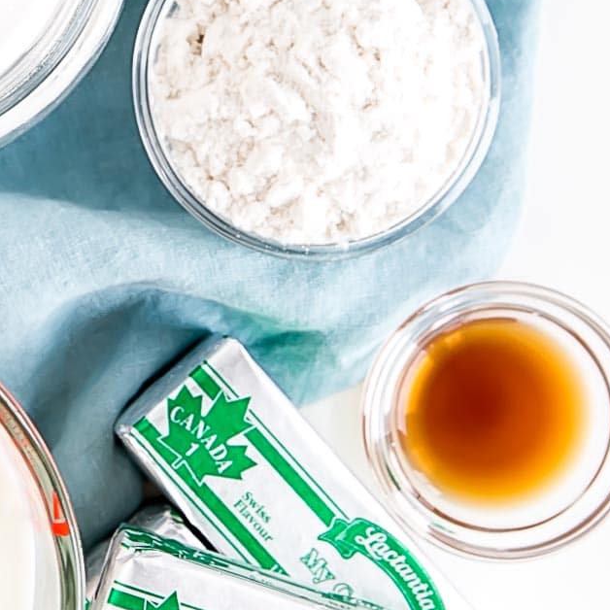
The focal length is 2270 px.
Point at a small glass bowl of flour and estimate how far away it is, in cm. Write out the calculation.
Location: (317, 77)
Edge pixels: (135, 77), (498, 77)
Apparent size = 498 − 135 = 363 px
Physical size ≈ 7.3 cm
Distance = focal length × physical size ÷ apparent size = 2270 × 7.3 ÷ 363 = 45.7 cm
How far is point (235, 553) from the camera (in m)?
0.470
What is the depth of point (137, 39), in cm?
46.8
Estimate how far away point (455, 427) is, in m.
0.506
